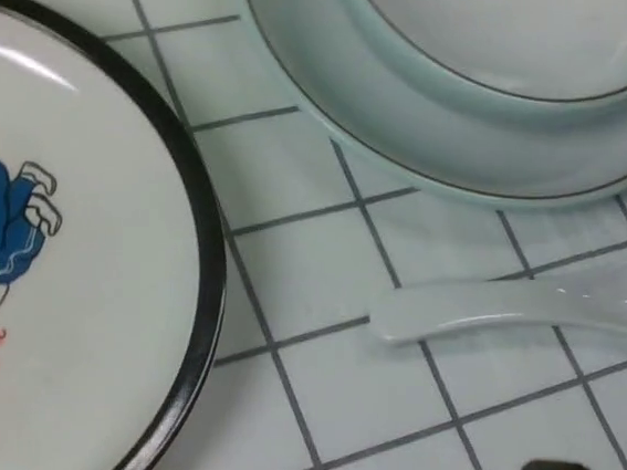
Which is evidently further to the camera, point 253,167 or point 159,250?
point 253,167

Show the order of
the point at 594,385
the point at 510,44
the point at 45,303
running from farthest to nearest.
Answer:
the point at 510,44, the point at 594,385, the point at 45,303

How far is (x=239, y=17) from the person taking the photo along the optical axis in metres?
0.369

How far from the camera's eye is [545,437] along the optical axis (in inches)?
12.65

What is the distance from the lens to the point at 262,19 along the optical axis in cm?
34.5

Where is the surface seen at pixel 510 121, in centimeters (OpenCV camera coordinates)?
(6.5, -3.8, 33.2)

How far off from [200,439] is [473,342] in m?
0.098

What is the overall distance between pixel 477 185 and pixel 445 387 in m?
0.071

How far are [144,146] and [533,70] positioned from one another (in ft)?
0.492

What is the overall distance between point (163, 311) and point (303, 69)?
0.338 ft

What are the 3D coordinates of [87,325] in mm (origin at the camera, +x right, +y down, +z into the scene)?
(-66, 27, 294)

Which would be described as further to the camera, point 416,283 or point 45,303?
point 416,283

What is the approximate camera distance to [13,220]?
0.305 metres

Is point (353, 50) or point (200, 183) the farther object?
point (353, 50)

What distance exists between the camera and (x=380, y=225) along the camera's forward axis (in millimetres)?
343

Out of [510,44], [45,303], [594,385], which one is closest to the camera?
[45,303]

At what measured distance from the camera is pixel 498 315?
33.5cm

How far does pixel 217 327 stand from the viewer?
0.284 m

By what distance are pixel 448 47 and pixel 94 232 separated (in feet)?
0.488

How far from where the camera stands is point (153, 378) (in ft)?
0.920

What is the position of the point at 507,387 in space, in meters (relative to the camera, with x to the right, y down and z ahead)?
(0.064, 0.050, 0.326)

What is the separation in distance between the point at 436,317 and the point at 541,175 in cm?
6.7

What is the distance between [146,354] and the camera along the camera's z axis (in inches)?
11.24
